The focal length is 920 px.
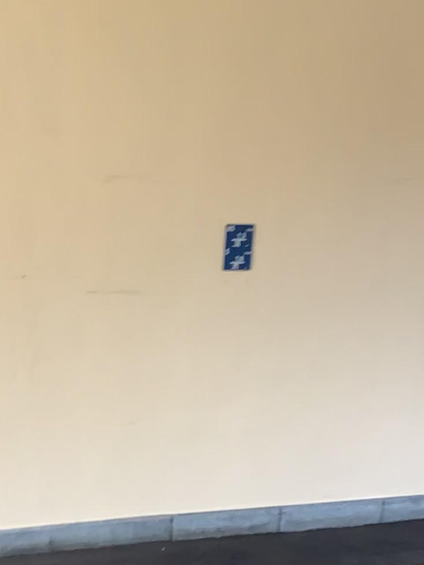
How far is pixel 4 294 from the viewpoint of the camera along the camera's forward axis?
165 inches

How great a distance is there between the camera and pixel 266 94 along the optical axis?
4334 millimetres

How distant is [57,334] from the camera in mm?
4309

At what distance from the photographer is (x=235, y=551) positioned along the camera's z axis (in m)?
4.69

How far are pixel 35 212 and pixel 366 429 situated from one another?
2110mm

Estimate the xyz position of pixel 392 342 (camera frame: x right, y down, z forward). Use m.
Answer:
(0.94, 0.32, 4.86)

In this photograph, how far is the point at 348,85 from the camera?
4449mm

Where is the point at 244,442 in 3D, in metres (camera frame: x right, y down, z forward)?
(0.17, 0.83, 4.75)

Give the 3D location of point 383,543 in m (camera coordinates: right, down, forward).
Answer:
(0.90, 1.37, 4.82)

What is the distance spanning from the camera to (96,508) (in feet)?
15.0

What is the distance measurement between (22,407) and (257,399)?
1.20m

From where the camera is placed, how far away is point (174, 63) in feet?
13.7

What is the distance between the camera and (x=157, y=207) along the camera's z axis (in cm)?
432

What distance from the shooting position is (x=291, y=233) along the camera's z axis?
4.56 metres
